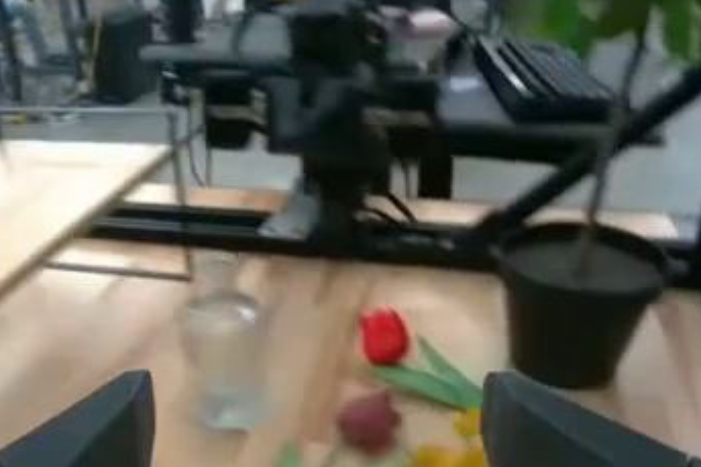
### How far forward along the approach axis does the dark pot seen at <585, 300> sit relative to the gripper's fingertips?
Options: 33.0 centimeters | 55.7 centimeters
33.0 centimeters

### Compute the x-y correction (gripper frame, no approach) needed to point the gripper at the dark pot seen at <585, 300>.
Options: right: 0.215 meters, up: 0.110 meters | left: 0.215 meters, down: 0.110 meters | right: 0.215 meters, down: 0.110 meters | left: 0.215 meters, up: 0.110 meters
right: 0.215 meters, down: 0.110 meters

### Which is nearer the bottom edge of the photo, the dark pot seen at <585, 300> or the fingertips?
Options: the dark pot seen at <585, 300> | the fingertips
the fingertips

